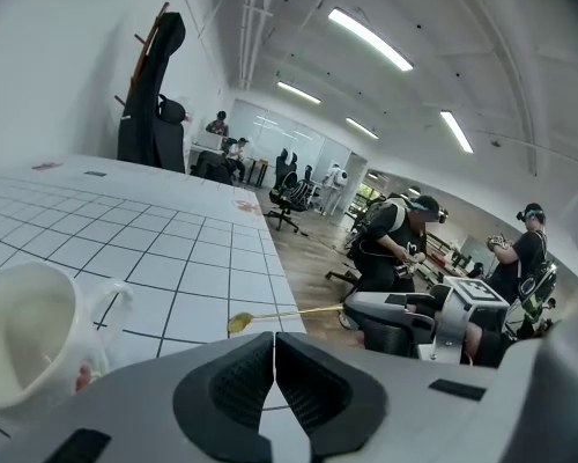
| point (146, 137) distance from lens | 0.728 metres |
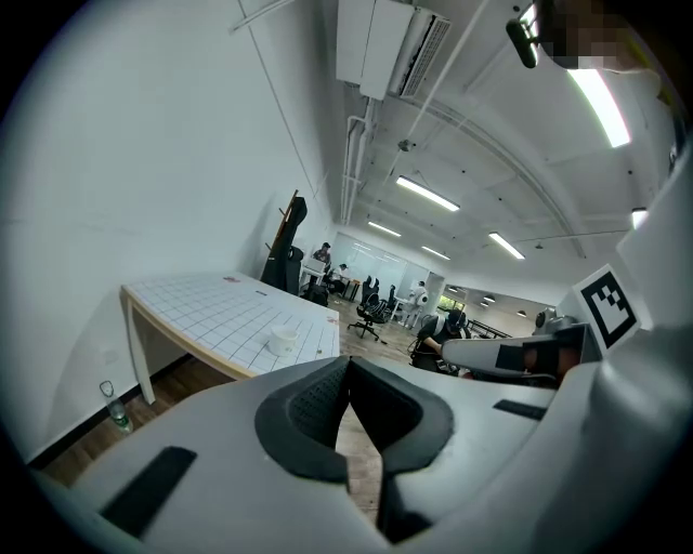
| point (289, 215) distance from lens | 1.580 metres |
